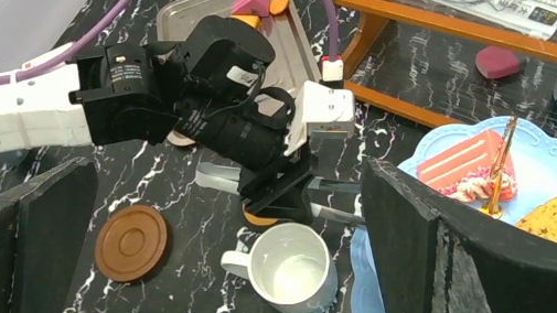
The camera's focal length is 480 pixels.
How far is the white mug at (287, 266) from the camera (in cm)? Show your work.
Actual span ≈ 9.0 cm
Edges: (264, 296), (315, 231)
Span in the image = √((315 − 264)² + (296 − 231)²) = 83 px
Distance from the camera = focal length × actual span / span in the image = 480 × 9.0 / 83 = 52.0 cm
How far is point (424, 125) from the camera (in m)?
0.628
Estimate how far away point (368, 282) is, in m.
0.540
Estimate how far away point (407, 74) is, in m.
0.701
